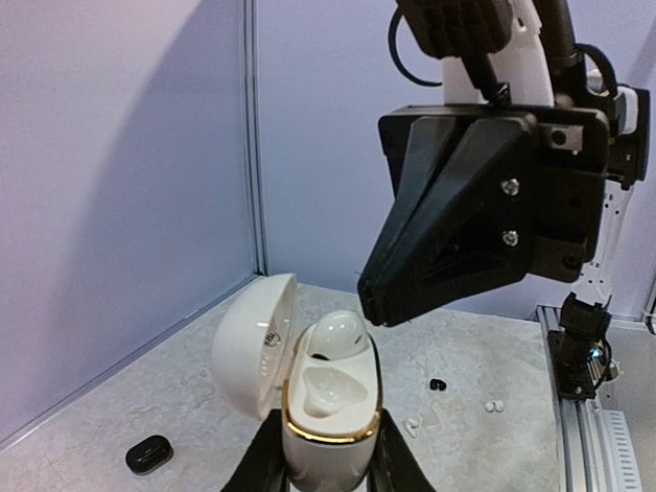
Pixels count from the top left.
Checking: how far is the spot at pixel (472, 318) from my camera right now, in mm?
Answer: 703 mm, roughly.
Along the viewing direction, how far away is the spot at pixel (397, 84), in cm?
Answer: Approximately 70.2 cm.
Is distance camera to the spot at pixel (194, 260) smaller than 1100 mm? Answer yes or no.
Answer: yes
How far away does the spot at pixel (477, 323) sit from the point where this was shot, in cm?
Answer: About 68.3 cm from the camera.
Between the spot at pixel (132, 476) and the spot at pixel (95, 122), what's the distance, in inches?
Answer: 21.2 in
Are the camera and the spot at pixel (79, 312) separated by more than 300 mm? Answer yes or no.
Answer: yes
